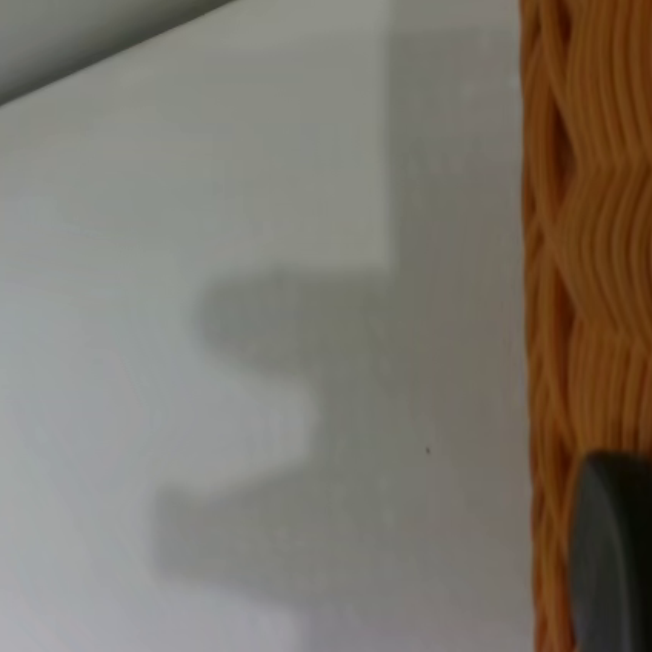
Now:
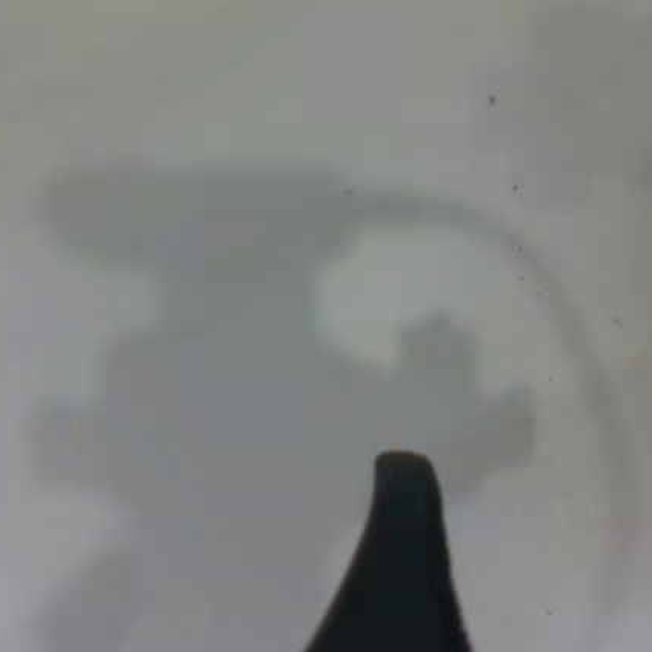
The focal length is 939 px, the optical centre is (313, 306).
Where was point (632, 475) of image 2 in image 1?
out of view
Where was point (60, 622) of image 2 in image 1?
out of view
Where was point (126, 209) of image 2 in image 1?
[190, 412]
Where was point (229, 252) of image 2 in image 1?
[281, 478]
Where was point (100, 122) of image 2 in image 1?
[186, 321]
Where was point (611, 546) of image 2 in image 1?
out of view
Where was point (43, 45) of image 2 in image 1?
[151, 239]
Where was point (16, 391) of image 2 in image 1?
[37, 573]
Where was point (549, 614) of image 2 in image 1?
out of view
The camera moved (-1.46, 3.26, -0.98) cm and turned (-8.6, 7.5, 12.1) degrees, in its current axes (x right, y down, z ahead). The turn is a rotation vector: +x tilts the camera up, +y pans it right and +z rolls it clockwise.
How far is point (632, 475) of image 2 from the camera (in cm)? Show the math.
Match in image 1: out of view, so can't triangulate
Estimated depth: about 32.2 cm
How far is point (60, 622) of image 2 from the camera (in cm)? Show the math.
Match in image 1: out of view, so can't triangulate
Estimated depth: about 31.0 cm
